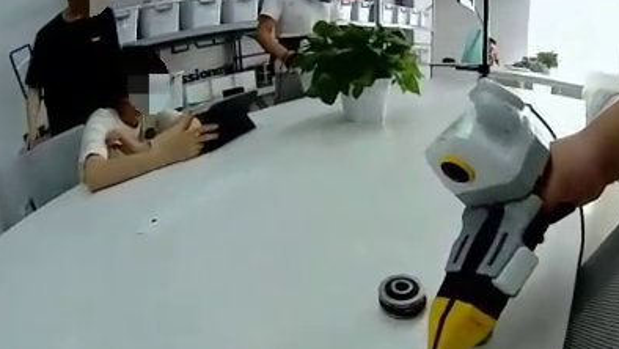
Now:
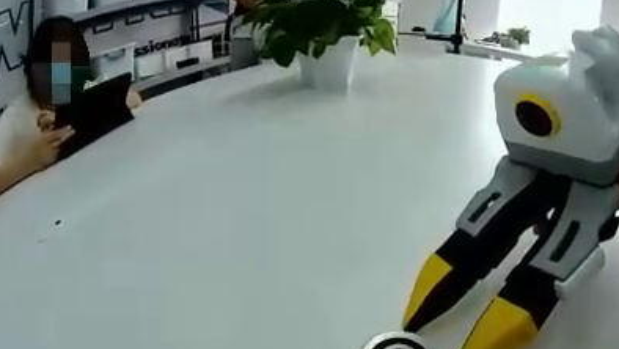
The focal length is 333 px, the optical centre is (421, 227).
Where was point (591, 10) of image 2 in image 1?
[616, 29]
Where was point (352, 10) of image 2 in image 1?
[384, 57]
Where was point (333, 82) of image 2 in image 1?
[370, 116]
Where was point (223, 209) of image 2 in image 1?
[293, 214]
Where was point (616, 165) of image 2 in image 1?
[526, 184]
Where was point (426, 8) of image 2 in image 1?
[455, 39]
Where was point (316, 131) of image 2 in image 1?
[358, 160]
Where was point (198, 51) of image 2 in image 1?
[243, 80]
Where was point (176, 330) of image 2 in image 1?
[266, 282]
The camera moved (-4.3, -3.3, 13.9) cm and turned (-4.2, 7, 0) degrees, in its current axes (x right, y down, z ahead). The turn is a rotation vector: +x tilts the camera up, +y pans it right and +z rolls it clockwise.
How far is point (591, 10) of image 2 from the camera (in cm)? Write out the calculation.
In image 1: (616, 29)
Lens distortion: too large to triangulate
Depth ~ 387.9 cm
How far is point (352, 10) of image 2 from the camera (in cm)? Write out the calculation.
In image 1: (384, 57)
Lens distortion: too large to triangulate
Depth ~ 59.0 cm
